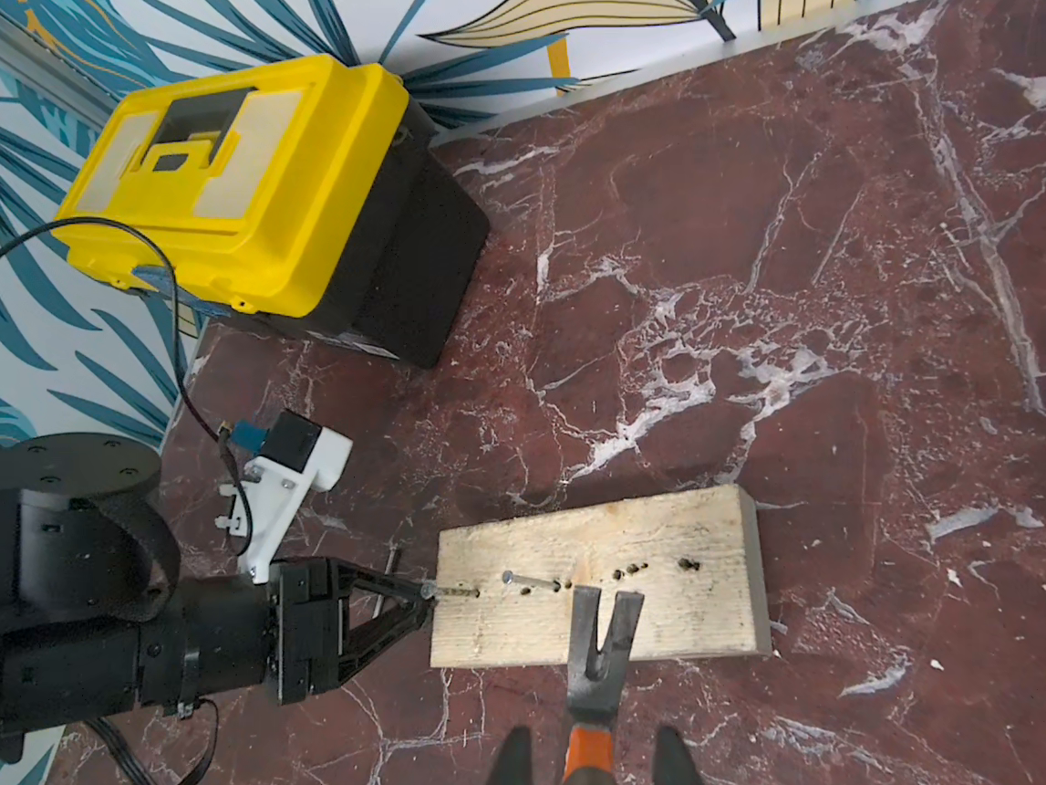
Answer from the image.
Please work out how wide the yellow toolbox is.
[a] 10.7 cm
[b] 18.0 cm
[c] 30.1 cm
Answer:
[b] 18.0 cm
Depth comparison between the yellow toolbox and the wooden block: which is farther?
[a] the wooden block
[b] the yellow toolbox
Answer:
[b] the yellow toolbox
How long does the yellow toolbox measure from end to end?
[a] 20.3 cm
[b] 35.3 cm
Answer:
[b] 35.3 cm
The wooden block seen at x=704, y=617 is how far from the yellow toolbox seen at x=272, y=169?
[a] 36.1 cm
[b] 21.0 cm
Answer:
[a] 36.1 cm
